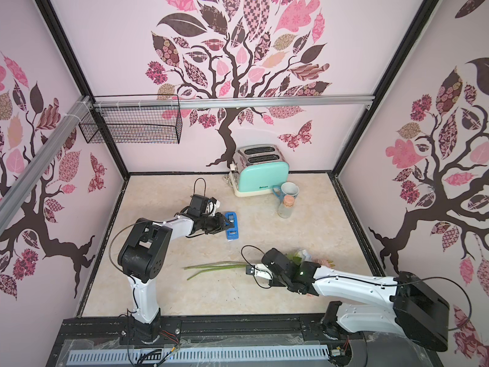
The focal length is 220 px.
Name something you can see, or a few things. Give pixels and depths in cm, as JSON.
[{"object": "blue floral mug", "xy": [290, 188], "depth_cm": 105.8}, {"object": "black base rail", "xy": [300, 330], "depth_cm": 75.7}, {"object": "mint green toaster", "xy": [255, 169], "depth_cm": 100.4}, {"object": "black wire basket", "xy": [124, 120], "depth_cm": 96.3}, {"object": "white slotted cable duct", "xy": [306, 351], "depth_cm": 71.8}]
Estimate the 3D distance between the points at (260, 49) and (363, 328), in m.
0.938
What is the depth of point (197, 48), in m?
0.803
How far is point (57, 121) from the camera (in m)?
0.758
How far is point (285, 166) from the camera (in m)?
1.039
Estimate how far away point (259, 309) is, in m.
0.801
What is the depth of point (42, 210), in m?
0.701
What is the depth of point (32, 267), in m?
0.659
